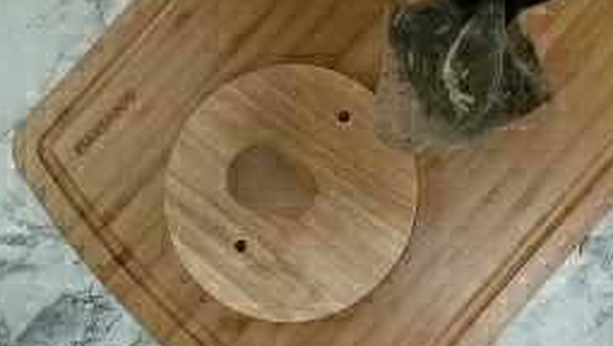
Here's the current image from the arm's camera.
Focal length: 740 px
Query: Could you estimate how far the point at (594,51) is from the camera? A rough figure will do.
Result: 41 cm.
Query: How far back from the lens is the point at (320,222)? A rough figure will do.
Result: 40 cm.
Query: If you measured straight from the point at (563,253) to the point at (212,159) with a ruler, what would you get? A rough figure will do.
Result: 20 cm.
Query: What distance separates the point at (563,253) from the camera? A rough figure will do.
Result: 40 cm.
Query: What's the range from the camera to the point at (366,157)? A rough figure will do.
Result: 40 cm.
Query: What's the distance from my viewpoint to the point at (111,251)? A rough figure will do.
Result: 45 cm.
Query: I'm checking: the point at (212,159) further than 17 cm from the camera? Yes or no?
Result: Yes.
